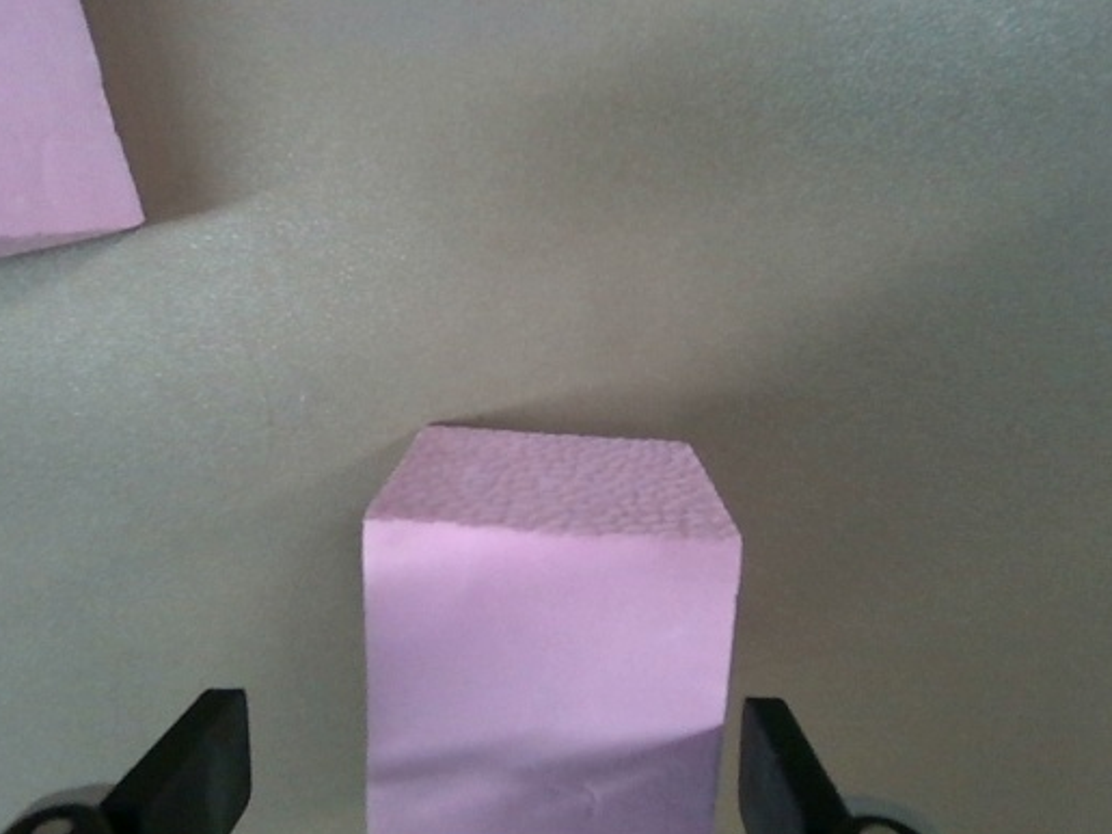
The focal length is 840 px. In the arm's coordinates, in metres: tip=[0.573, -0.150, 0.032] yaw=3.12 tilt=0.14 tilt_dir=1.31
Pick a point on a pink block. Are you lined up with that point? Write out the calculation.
Pink block: at (553, 653)
Spot straight below the gripper: (496, 738)
Gap right in the picture ≈ 0.012 m
Gap up in the picture ≈ 0.030 m
Picture right, in the arm's axes = (cos(yaw), sin(yaw)) = (cos(3.12), sin(3.12)) = (-1.000, 0.022)
Picture up, in the arm's axes = (-sin(yaw), cos(yaw)) = (-0.022, -1.000)
Move = gap right × picture right + gap up × picture up = 0.012 × (-1.000, 0.022) + 0.030 × (-0.022, -1.000) = (-0.013, -0.030) m
Goal = tip + move = (0.573, -0.150) + (-0.013, -0.030) = (0.560, -0.180) m
Distance to move = √((-0.013)² + (-0.030)²) = 0.033 m
Lined up (within 0.02 m)? 0.033 ≥ 0.02, so no
